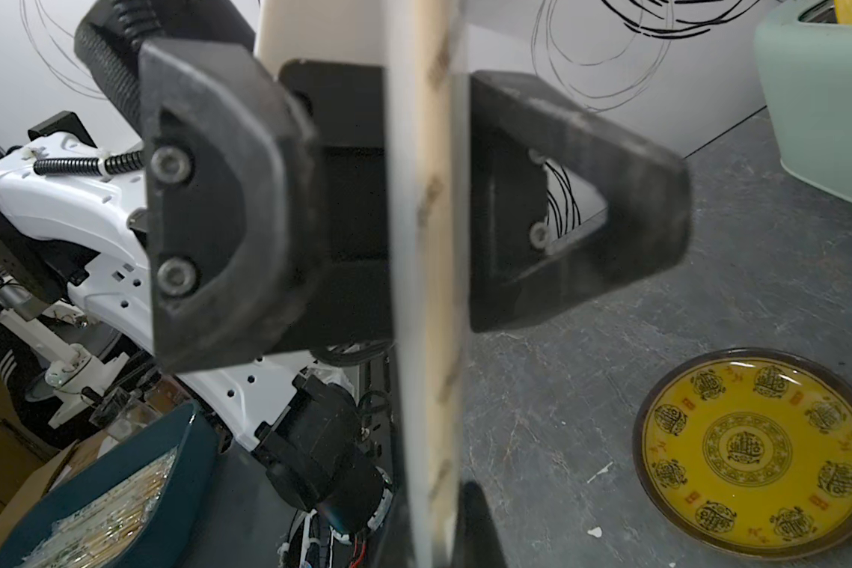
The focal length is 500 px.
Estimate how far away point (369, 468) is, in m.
0.483
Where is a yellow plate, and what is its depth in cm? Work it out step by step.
Pixel: (758, 451)
Opposite edges: (745, 554), (774, 350)
Span in the image = √((774 - 745)² + (554 - 350)²) = 206 px
True span ≈ 14.1 cm
Depth = focal length × true span / span in the image = 500 × 14.1 / 206 = 34.2 cm
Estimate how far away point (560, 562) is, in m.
0.368
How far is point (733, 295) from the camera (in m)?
0.464
